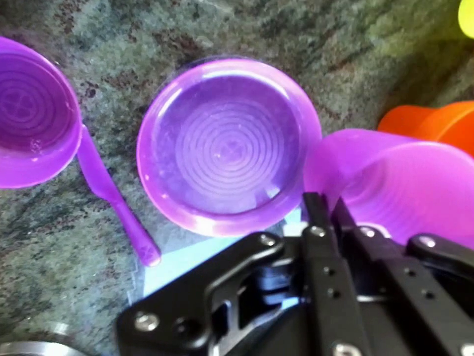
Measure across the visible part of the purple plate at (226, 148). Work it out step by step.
Real size: about 18.5 cm
Opposite edges: (196, 233), (255, 61)
Apparent size = sqrt((255 - 196)^2 + (233 - 61)^2) = 182 px
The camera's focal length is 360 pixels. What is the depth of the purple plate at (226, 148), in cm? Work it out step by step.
Distance = focal length * real size / apparent size = 360 * 18.5 / 182 = 36.6 cm
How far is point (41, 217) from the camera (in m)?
0.364
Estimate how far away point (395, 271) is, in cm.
9.7
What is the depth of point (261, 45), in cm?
34.4
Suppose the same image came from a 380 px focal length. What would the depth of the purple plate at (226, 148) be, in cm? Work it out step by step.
Distance = focal length * real size / apparent size = 380 * 18.5 / 182 = 38.6 cm
